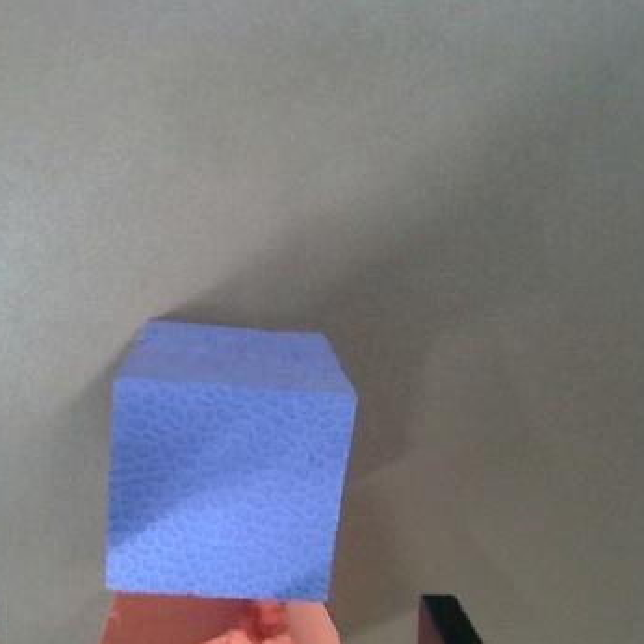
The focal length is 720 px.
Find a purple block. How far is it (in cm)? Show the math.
Location: (232, 416)
Edges: (112, 454), (344, 469)
Size in the image = √((344 - 112)² + (469 - 454)²) = 232 px
Actual size ≈ 5.8 cm
Distance from the camera = focal length · actual size / size in the image = 720 · 5.8 / 232 = 18.0 cm
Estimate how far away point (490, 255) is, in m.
0.231
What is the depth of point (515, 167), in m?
0.224
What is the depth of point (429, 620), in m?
0.140
